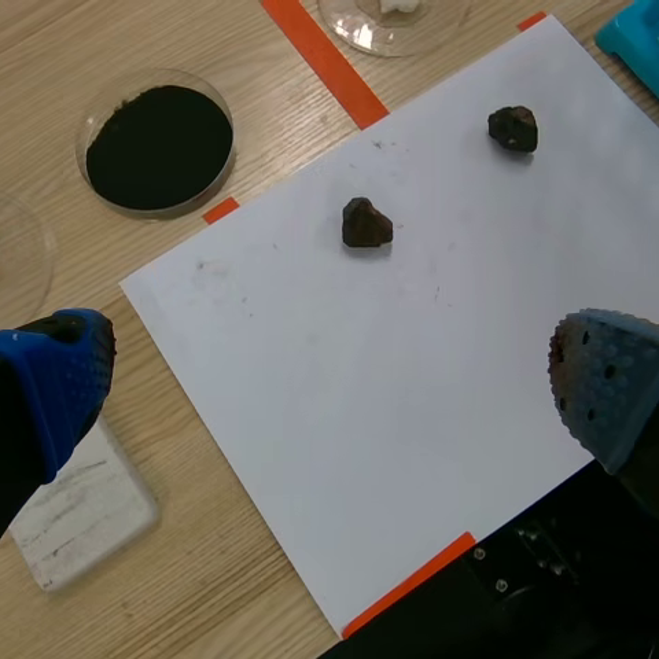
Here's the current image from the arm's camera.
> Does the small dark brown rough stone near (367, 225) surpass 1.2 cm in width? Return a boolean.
True
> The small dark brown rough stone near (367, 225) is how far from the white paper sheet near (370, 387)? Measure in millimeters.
Looks like 82 mm.
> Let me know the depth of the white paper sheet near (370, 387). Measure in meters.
Close to 0.271 m.
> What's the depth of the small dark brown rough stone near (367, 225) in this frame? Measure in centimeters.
Roughly 27.4 cm from the viewpoint.
